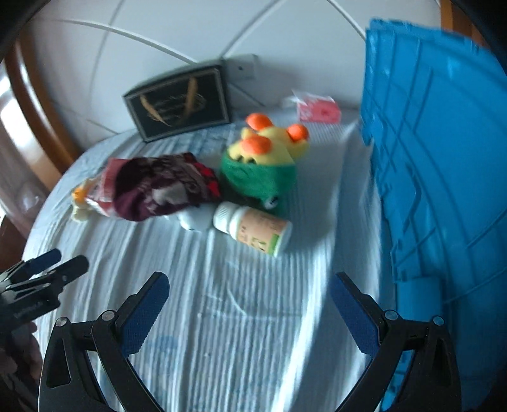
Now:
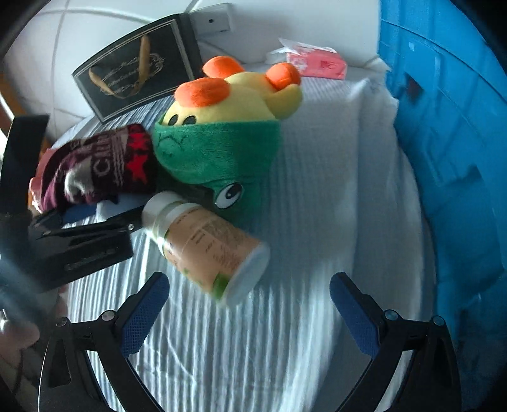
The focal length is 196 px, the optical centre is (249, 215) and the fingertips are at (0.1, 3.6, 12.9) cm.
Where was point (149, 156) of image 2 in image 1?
[216, 180]
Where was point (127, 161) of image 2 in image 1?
[207, 184]
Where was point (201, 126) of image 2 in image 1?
[259, 165]
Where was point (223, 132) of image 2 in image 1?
[271, 170]
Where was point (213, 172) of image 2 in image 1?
[263, 190]
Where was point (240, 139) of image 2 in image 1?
[279, 174]
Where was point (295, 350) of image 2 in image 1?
[306, 289]
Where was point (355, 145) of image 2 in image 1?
[341, 175]
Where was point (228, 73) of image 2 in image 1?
[263, 126]
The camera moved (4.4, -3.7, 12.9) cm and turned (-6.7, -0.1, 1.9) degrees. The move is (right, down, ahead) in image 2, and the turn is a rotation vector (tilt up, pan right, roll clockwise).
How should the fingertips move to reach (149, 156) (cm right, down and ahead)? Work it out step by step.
Same point in image 1: (216, 180)
Lens distortion: too large to triangulate
Depth by eye ≈ 14.8 cm
Right of the camera ≈ -8.7 cm
Down from the camera ≈ -5.2 cm
Offset = (right, down, depth) − fingertips = (-8.7, -5.2, 14.8) − (0.1, 3.6, 12.9) = (-8.8, -8.8, 1.9) cm
If I closed now, would that point be between the fingertips? no
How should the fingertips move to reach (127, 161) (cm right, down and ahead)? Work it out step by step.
Same point in image 1: (207, 184)
Lens distortion: too large to triangulate
Depth by eye ≈ 13.5 cm
Right of the camera ≈ -10.2 cm
Down from the camera ≈ -4.5 cm
Offset = (right, down, depth) − fingertips = (-10.2, -4.5, 13.5) − (0.1, 3.6, 12.9) = (-10.3, -8.1, 0.6) cm
If I closed now, would that point be between the fingertips? no
